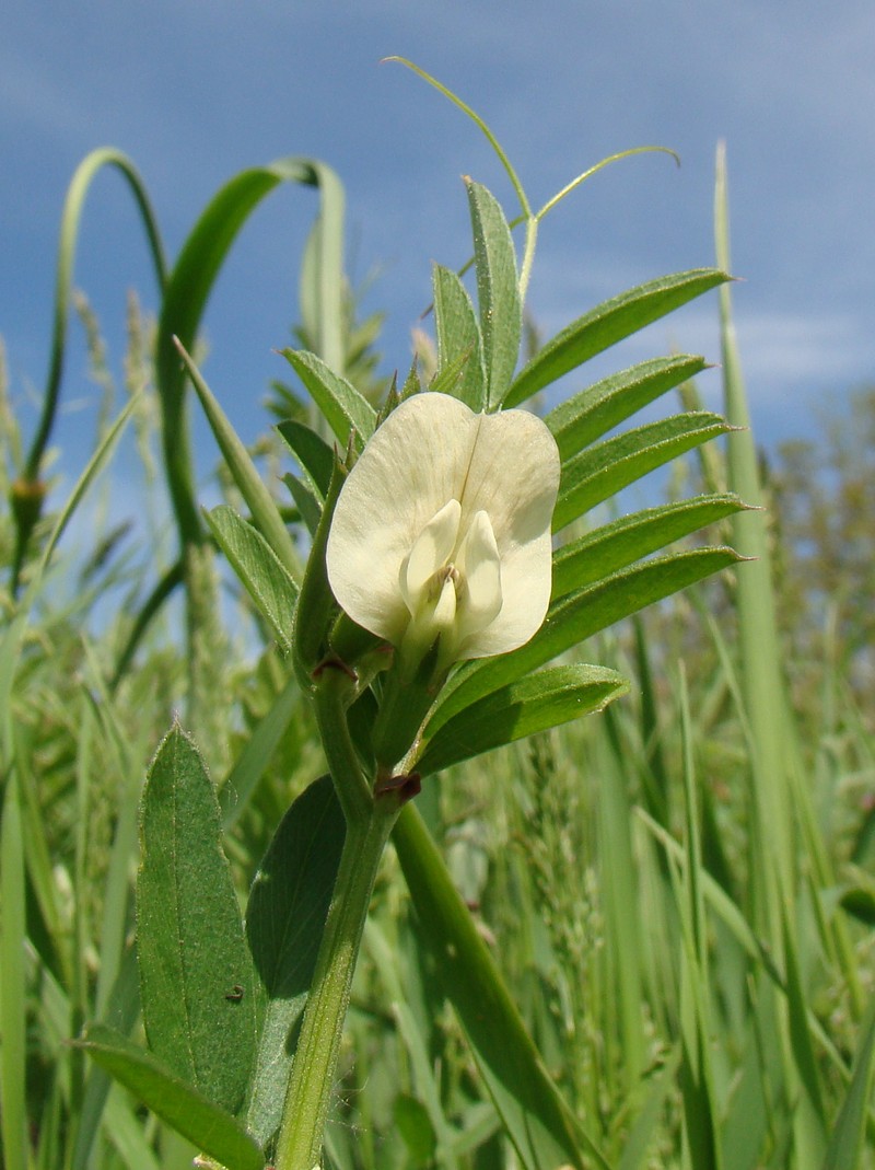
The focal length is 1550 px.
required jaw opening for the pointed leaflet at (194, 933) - 0.7 centimeters.
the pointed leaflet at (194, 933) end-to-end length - 2.6 centimeters.
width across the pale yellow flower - 1.5 centimeters.
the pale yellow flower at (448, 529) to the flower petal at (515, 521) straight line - 0.5 centimeters.
